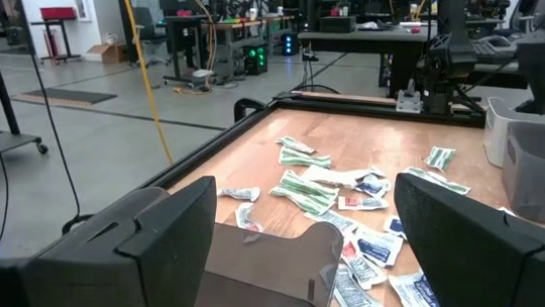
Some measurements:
Prompt: How far forward of the tool tip is the packets at (360, 203), along the tool axis (cm)? No need to be exact.
Response: 26

Prompt: Which side of the fingers is the packets at (360, 203) on, and how far over (cm)? No need to be exact. Count right as positive.
Response: +10

Prompt: Does pointing the jaws straight at the packets at (360, 203) require an upward or a downward shift in the gripper camera image?
Response: down

